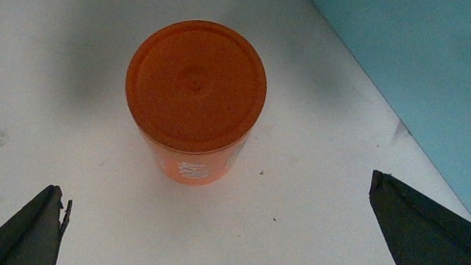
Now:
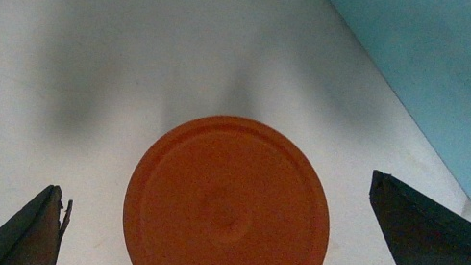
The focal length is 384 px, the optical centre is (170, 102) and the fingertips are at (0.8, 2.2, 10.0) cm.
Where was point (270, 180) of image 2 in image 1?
[227, 61]
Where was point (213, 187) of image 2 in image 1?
[187, 66]
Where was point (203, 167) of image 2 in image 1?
[180, 54]
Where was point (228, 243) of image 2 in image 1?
[196, 100]
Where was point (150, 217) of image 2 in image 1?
[143, 85]
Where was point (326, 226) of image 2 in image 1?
[263, 89]
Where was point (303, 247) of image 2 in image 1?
[248, 102]
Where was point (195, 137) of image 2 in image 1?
[175, 35]
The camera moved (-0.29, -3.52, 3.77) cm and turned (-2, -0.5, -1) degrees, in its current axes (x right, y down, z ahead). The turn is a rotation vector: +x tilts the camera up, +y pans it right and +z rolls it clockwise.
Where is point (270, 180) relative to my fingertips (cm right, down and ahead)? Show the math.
Same point in image 1: (227, 61)
Lens distortion: small
With the camera's turn undone = (227, 61) rotated by (2, 0.5, 1) degrees = (232, 48)
Parallax in y = 48 - 180 = -132 px
Pixels from centre = 48 - 102 = -54 px
Depth = (focal length * move down - pixels from centre * move ahead) / parallax = (384 * (-3.52) - (-54) * 3.77) / (-132) = (-1351.68 - (-203.58)) / (-132) = -1148.1 / (-132) = 8.7 cm
Right of the camera = (x - centre x) * depth / focal length = (270 - 170) * 8.7 / 384 = 2.3 cm
Down from the camera = (y - centre y) * depth / focal length = (180 - 102) * 8.7 / 384 = 1.8 cm
From the fingertips = (right, down, depth) - fingertips = (2.3, 1.8, 8.7) - (0.8, 2.2, 10.0) = (1.5, -0.4, -1.3) cm
Between the fingers? maybe
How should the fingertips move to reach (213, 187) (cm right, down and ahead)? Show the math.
Same point in image 1: (187, 66)
Lens distortion: small
With the camera's turn undone = (187, 66) rotated by (2, 0.5, 1) degrees = (191, 53)
Parallax in y = 53 - 187 = -134 px
Pixels from centre = 53 - 102 = -49 px
Depth = (focal length * move down - pixels from centre * move ahead) / parallax = (384 * (-3.52) - (-49) * 3.77) / (-134) = (-1351.68 - (-184.73)) / (-134) = -1166.95 / (-134) = 8.7 cm
Right of the camera = (x - centre x) * depth / focal length = (213 - 170) * 8.7 / 384 = 1.0 cm
Down from the camera = (y - centre y) * depth / focal length = (187 - 102) * 8.7 / 384 = 1.9 cm
From the fingertips = (right, down, depth) - fingertips = (1.0, 1.9, 8.7) - (0.8, 2.2, 10.0) = (0.2, -0.3, -1.3) cm
Between the fingers? yes
